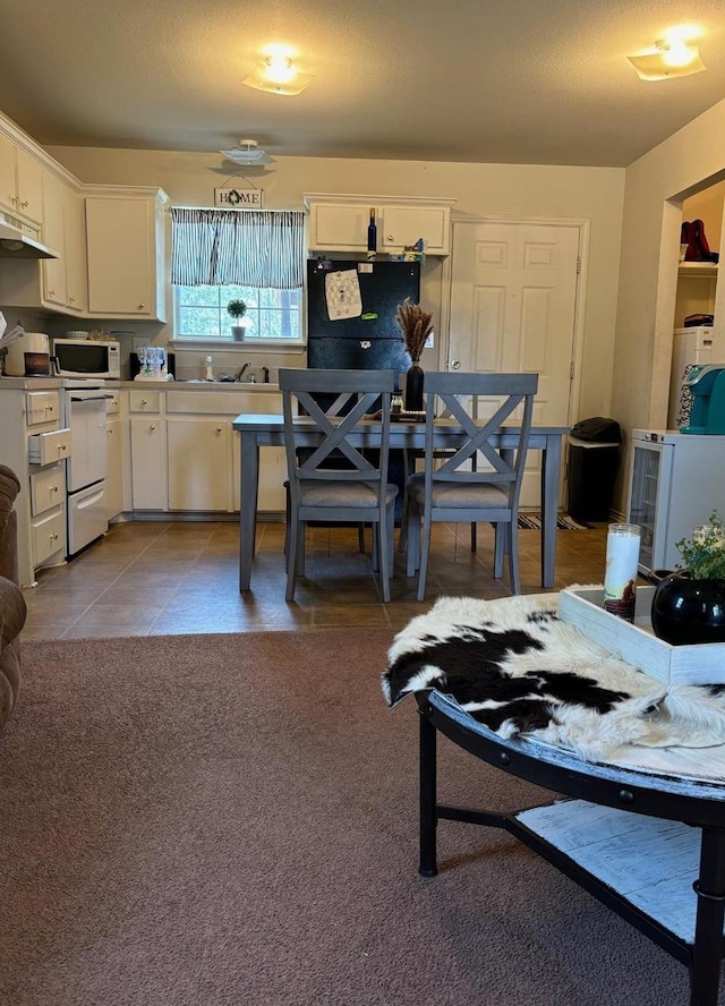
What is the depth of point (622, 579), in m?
1.39
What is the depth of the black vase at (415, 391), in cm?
364.1
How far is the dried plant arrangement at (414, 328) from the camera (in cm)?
346.1
